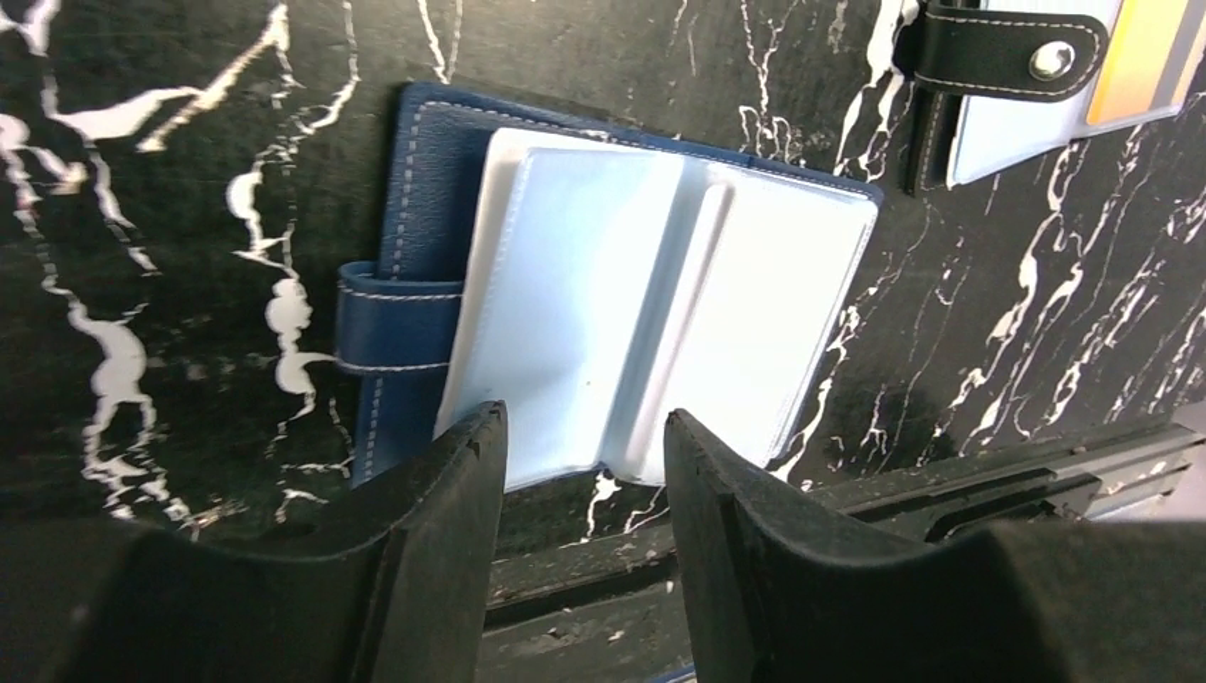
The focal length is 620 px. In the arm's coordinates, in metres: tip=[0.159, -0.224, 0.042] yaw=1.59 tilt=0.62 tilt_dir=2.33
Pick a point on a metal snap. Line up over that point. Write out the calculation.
Metal snap: at (1053, 57)
Spot straight below the gripper: (551, 387)
Offset right in the image ≈ 0.136 m
Offset up in the image ≈ 0.079 m
Image right, in the arm's axes = (cos(yaw), sin(yaw)) = (cos(1.59), sin(1.59)) = (-0.019, 1.000)
Image up, in the arm's axes = (-sin(yaw), cos(yaw)) = (-1.000, -0.019)
Move = offset right × image right + offset up × image up = 0.136 × (-0.019, 1.000) + 0.079 × (-1.000, -0.019) = (-0.082, 0.134) m
Target = tip + move = (0.159, -0.224) + (-0.082, 0.134) = (0.077, -0.090) m
Length of the move = √((-0.082)² + 0.134²) = 0.157 m
Lined up before moving (within 0.02 m)? 0.157 ≥ 0.02, so no
